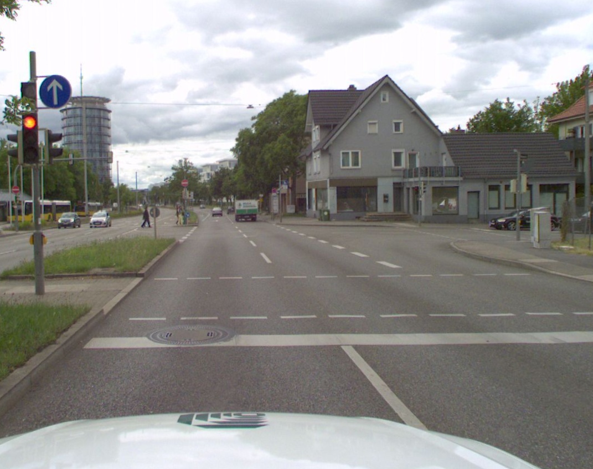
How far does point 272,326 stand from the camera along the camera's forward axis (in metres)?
6.91

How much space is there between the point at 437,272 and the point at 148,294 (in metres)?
6.78

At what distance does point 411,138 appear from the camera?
4701 centimetres

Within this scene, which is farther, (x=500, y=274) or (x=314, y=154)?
(x=314, y=154)

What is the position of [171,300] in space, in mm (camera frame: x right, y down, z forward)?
(-2083, 1068, 8620)

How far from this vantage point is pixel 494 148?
46033 mm

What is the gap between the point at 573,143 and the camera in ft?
164

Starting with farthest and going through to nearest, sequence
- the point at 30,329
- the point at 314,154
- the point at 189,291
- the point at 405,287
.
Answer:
the point at 314,154 > the point at 405,287 > the point at 189,291 > the point at 30,329

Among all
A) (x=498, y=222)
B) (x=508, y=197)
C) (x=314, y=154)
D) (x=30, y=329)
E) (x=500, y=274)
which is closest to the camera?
(x=30, y=329)

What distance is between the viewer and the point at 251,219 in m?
53.1

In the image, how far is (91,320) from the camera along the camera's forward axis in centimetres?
650

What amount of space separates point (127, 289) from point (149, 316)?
238cm

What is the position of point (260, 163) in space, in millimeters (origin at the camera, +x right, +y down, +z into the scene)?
(-4638, -8265, 62734)

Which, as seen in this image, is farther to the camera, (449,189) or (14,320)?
(449,189)

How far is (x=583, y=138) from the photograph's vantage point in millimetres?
49538

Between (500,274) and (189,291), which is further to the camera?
(500,274)

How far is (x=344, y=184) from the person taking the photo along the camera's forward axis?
46276mm

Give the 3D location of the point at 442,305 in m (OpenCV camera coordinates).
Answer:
(2.11, 1.04, 8.65)

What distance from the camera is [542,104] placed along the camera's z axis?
61.8 meters

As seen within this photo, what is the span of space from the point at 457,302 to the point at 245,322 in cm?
364

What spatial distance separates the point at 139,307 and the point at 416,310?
4.07 metres

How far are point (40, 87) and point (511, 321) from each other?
27.0 ft

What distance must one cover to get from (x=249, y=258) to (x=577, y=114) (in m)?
45.2
